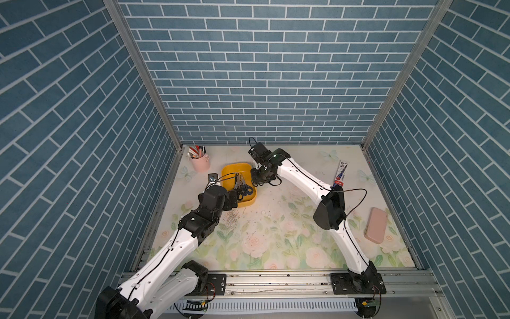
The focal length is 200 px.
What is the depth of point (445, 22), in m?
0.728
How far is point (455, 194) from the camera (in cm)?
68.6
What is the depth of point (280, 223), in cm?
91.8
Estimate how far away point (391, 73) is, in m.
0.925
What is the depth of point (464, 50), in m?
0.657
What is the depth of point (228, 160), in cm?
115.9
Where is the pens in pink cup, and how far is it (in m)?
(196, 151), 1.064 m
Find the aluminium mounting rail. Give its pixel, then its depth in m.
(410, 283), 0.776 m
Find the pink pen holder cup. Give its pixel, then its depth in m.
(202, 164), 1.071 m
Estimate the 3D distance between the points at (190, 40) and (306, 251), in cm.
101.3
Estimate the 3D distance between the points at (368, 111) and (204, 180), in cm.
99.0
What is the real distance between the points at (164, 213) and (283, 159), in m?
0.672
